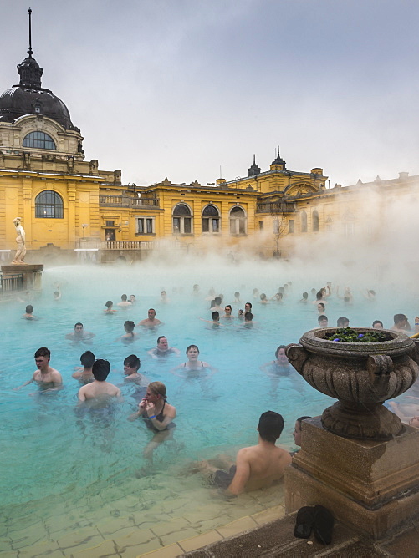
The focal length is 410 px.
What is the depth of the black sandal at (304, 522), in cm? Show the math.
Edge pixels: (306, 505), (302, 539)
True size ≈ 20.8 cm
Apparent size = √((306 - 302)² + (539 - 505)²) = 34 px
Distance from the camera = focal length · true size / apparent size = 410 · 20.8 / 34 = 250.8 cm
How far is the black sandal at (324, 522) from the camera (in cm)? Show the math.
Edge pixels: (324, 506), (321, 544)
True size ≈ 23.3 cm
Apparent size = √((324 - 321)² + (544 - 506)²) = 38 px
Distance from the camera = focal length · true size / apparent size = 410 · 23.3 / 38 = 251.4 cm
